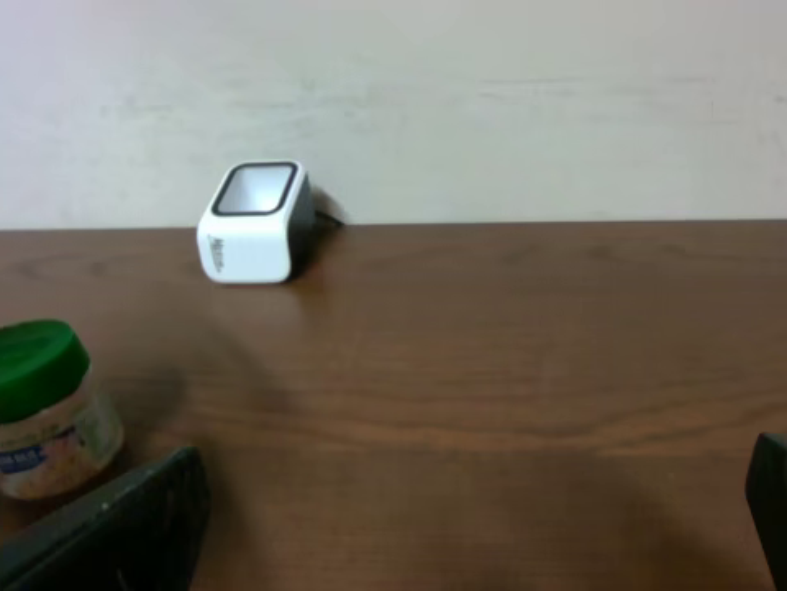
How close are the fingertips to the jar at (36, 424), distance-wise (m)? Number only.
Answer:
0.295
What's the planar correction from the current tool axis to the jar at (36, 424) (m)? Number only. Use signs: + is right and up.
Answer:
-0.230, -0.107
